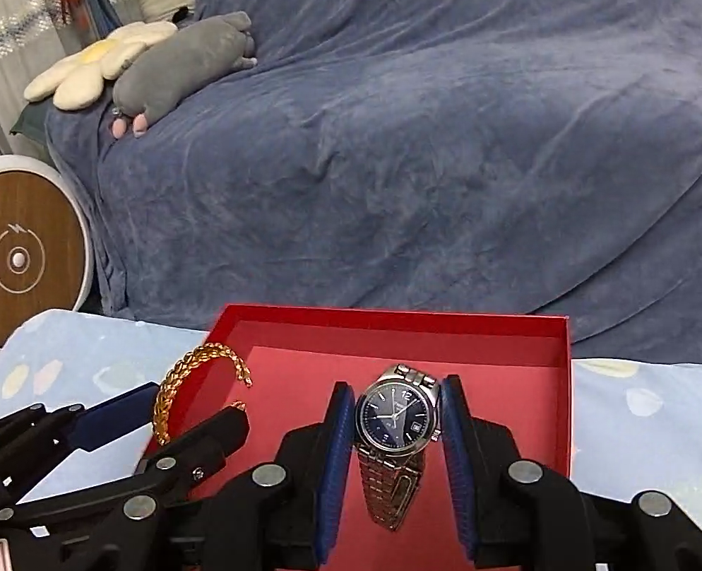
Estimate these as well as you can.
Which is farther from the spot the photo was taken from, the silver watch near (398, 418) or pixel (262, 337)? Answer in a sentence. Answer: Of the silver watch near (398, 418) and pixel (262, 337), the more remote from the camera is pixel (262, 337).
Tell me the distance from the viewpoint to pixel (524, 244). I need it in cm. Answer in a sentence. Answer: From where the picture was taken, pixel (524, 244) is about 65.4 cm away.
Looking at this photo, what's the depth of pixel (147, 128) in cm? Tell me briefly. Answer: The range from the camera to pixel (147, 128) is 95.0 cm.
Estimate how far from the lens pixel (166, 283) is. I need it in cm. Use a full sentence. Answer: The distance between the camera and pixel (166, 283) comes out to 107.1 cm.
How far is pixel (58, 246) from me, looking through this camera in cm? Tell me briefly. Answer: The camera sees pixel (58, 246) at a depth of 98.3 cm.
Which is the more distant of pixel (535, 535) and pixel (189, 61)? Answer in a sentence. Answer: Out of pixel (535, 535) and pixel (189, 61), the one further from the camera is pixel (189, 61).
